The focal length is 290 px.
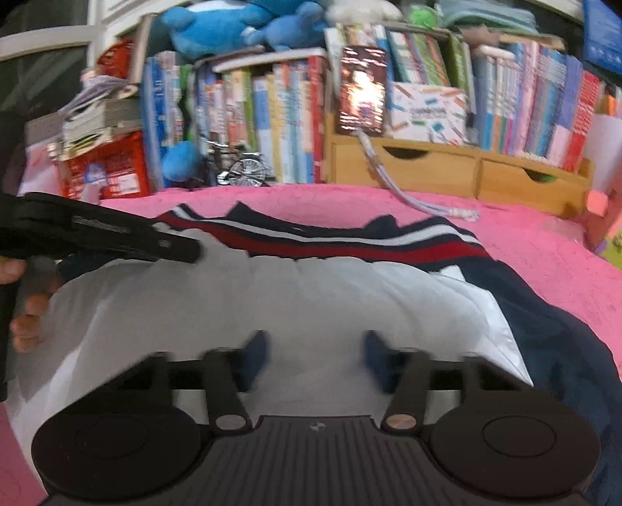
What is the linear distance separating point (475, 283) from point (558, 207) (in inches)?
15.72

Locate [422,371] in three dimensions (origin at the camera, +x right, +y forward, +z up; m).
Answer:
(0.031, 0.079, -0.031)

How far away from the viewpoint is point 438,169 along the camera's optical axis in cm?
42.0

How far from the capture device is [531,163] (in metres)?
0.38

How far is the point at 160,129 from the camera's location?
0.47 metres

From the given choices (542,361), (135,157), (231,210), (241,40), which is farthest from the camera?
(135,157)

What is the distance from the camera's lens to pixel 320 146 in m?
0.46

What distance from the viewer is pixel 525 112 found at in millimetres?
352

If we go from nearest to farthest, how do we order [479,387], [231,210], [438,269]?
1. [479,387]
2. [438,269]
3. [231,210]

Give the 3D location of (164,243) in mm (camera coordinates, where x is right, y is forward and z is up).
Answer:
(-94, 162, 14)

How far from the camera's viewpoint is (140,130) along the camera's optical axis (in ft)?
1.51

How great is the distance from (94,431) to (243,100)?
54.3 centimetres

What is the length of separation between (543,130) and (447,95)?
0.681 feet

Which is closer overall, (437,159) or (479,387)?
(479,387)

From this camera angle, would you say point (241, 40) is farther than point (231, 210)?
Yes

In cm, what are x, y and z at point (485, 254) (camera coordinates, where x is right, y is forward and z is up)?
(12.7, 19.4, 1.0)

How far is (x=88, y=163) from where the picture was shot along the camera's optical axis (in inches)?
19.99

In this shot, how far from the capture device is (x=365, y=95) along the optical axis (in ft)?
1.39

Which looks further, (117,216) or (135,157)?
(135,157)

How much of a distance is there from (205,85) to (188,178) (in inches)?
7.27

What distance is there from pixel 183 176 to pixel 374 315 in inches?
18.45

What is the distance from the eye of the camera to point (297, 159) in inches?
19.92

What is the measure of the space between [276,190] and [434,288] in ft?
1.20
